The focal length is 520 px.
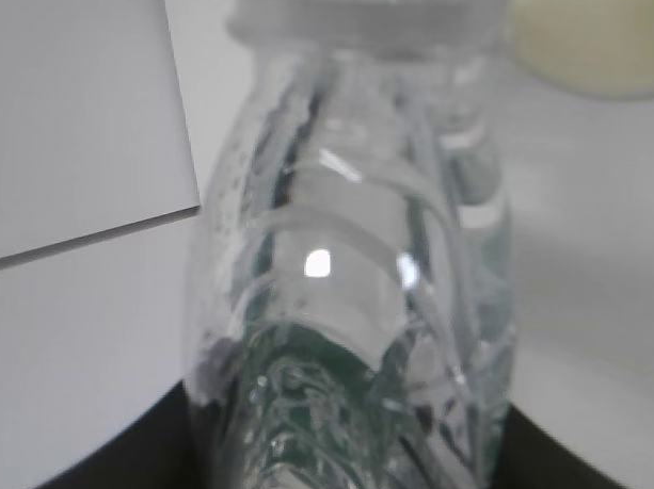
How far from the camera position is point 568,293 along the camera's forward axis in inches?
8.59

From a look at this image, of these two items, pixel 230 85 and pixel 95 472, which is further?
pixel 230 85

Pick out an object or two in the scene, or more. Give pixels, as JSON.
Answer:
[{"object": "bottle", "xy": [360, 310]}]

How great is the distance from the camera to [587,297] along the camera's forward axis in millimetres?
212

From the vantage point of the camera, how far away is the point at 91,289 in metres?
0.39

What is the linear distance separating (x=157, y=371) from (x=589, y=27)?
392mm

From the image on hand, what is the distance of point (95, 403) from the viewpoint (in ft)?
1.35

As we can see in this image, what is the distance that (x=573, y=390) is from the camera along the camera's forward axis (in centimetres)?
23.0

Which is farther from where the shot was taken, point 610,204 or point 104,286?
point 104,286

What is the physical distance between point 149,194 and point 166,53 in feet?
0.36

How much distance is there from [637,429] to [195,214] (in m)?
0.34

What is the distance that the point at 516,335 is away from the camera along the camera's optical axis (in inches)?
9.53

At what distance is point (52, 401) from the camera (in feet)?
1.27

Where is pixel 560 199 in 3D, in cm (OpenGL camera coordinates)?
(9.2, 1.8, -20.8)

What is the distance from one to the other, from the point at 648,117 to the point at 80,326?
14.72 inches

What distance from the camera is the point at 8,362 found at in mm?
362

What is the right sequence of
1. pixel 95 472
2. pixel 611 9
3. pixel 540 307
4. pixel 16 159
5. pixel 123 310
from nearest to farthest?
pixel 95 472 < pixel 611 9 < pixel 540 307 < pixel 16 159 < pixel 123 310

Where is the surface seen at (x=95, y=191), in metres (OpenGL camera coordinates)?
(-0.167, 0.039, -0.379)
